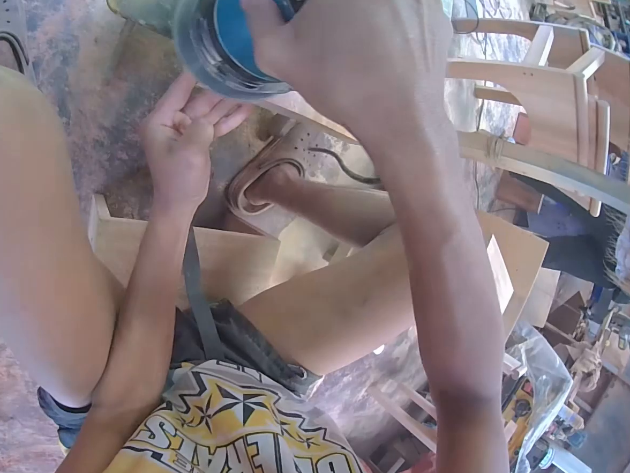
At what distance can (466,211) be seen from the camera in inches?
6.57

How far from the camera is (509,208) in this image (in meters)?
1.659

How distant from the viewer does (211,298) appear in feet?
1.680

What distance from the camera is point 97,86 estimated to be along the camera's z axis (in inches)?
17.58

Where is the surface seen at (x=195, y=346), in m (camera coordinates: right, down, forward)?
(-0.143, 0.135, 0.369)

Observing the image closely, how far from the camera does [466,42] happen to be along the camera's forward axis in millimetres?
1093

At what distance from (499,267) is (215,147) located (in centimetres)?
63.5

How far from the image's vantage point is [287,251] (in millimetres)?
842

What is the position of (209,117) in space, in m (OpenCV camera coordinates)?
(-0.091, -0.111, 0.277)

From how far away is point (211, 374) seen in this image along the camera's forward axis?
295 mm

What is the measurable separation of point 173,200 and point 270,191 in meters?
0.398

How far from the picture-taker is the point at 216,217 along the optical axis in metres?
0.672

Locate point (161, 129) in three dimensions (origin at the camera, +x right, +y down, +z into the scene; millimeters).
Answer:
(-120, -90, 239)

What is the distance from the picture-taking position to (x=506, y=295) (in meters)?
0.736

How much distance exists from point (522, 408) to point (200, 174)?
6.116 feet
